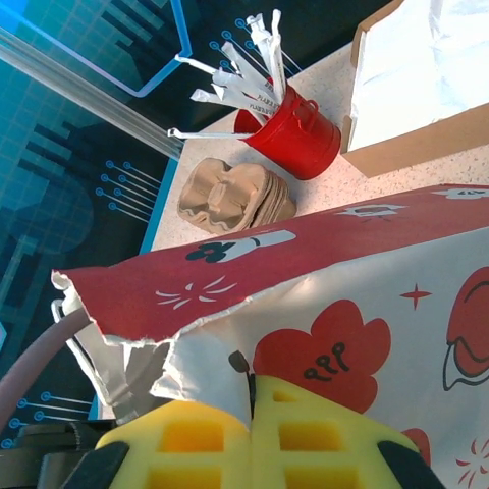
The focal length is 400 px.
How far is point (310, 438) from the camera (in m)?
0.07
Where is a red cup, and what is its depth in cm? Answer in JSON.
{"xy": [300, 140], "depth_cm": 51.0}
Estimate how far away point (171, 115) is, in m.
0.94
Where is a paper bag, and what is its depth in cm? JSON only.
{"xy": [458, 75], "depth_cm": 38.3}
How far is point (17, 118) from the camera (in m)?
0.81
